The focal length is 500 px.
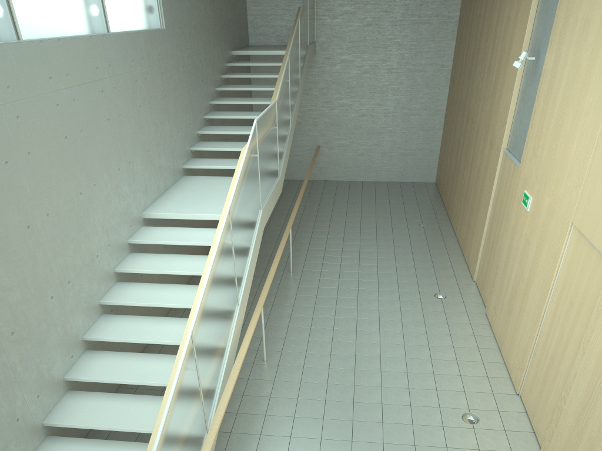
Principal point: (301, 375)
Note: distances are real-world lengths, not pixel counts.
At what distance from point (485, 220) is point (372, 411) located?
4.02 m

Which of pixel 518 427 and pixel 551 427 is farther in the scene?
pixel 518 427

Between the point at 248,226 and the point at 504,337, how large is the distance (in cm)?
350

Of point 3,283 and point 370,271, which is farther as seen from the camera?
point 370,271

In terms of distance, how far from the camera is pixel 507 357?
246 inches

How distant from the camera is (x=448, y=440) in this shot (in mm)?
5206

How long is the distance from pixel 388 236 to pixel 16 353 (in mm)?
7517

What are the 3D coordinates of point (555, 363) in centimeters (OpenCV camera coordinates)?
(247, -11, 484)

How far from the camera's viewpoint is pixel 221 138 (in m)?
9.78

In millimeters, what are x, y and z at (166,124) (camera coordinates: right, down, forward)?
(-1890, -3515, 6997)

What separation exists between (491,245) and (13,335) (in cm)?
633

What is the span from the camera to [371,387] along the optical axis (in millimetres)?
5946

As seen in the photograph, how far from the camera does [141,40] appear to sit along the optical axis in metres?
6.10

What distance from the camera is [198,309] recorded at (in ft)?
12.7

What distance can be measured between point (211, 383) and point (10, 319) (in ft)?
5.53

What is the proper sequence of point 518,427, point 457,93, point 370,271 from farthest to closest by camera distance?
point 457,93 → point 370,271 → point 518,427

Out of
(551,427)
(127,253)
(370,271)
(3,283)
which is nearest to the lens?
(3,283)

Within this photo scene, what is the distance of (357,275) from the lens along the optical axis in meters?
8.46

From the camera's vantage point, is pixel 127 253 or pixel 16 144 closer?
pixel 16 144

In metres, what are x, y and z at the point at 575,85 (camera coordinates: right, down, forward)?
(2.57, -2.71, 4.67)

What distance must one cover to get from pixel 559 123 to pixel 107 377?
513 centimetres

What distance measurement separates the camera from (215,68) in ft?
30.0

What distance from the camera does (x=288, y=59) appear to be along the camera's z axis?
7.74 meters
